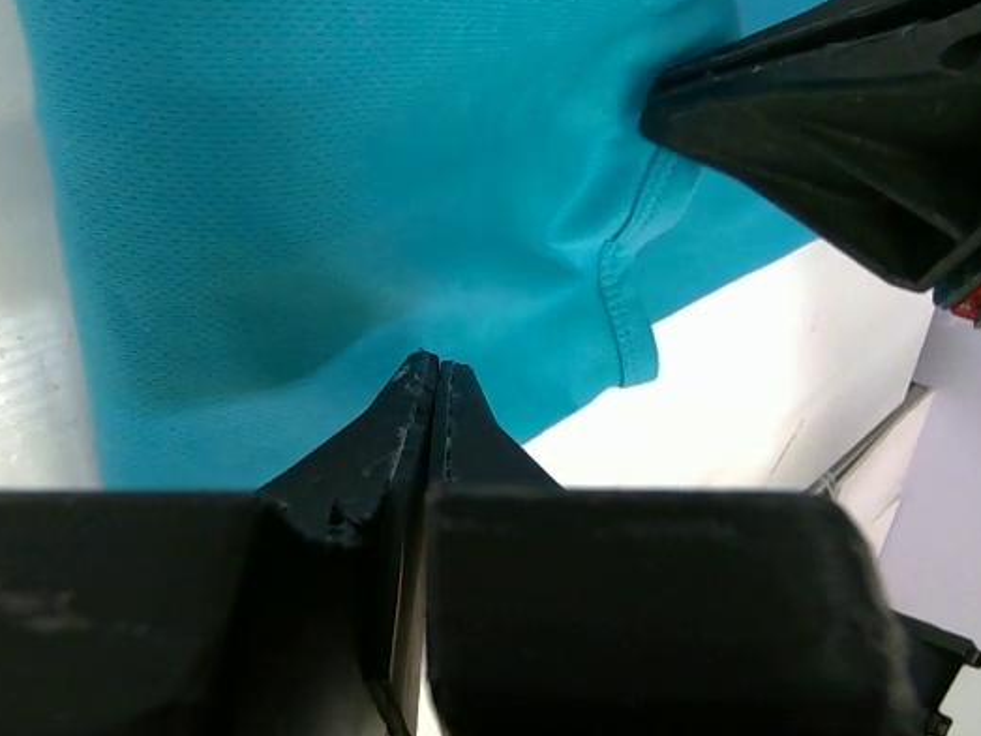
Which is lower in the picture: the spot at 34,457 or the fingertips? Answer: the spot at 34,457
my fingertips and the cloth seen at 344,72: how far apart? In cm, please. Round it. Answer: around 6 cm
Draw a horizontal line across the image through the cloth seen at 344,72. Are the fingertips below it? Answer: yes
